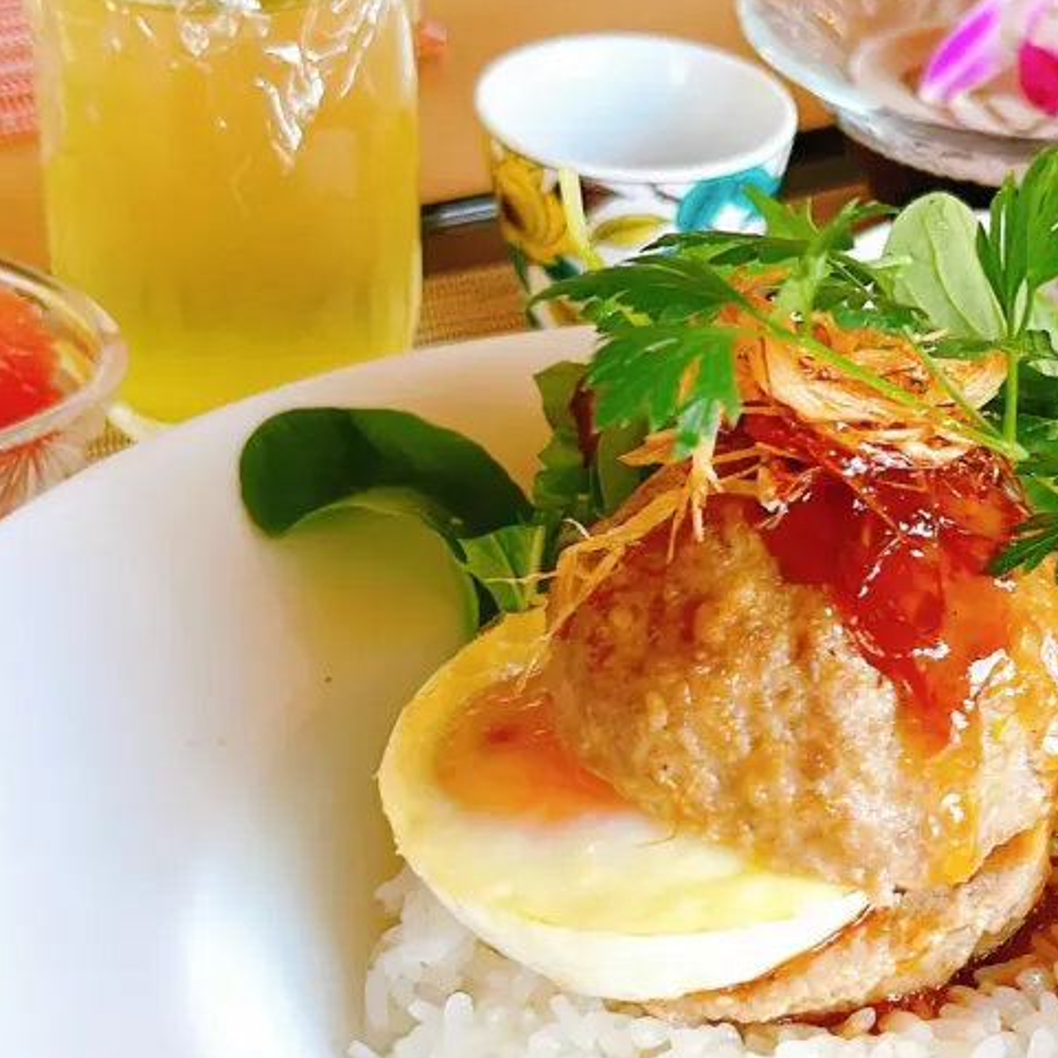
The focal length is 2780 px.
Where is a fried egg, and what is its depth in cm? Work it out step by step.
Position in the image: (577, 845)
Edges: (397, 726), (766, 973)
Span in pixels = √((766 − 397)² + (973 − 726)²) = 444 px
Physical span ≈ 5.5 cm
Distance = focal length × physical span / span in pixels = 2780 × 5.5 / 444 = 34.4 cm
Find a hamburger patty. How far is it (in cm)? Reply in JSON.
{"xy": [812, 718], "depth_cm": 33.4}
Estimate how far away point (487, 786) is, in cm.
35.2
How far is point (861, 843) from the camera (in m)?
0.338
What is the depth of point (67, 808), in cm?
34.7
